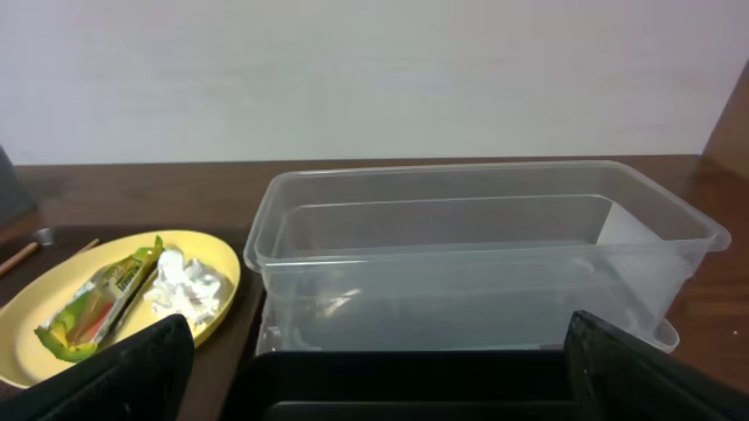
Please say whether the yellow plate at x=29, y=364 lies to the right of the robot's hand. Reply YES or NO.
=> NO
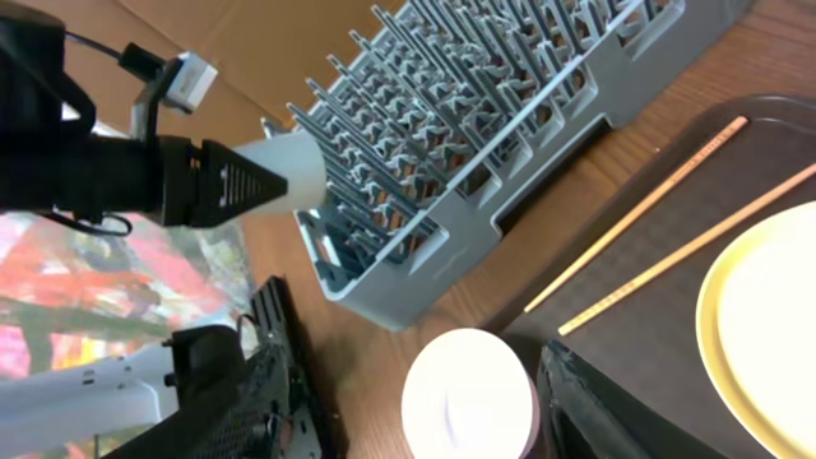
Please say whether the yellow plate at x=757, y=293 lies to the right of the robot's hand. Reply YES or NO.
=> YES
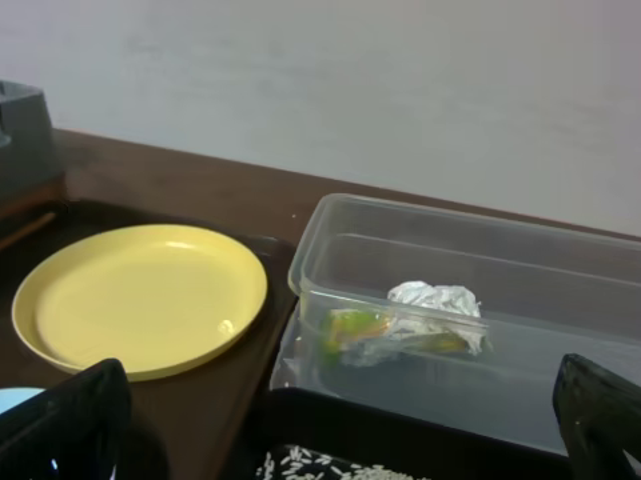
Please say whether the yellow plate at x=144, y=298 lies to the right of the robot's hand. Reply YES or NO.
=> NO
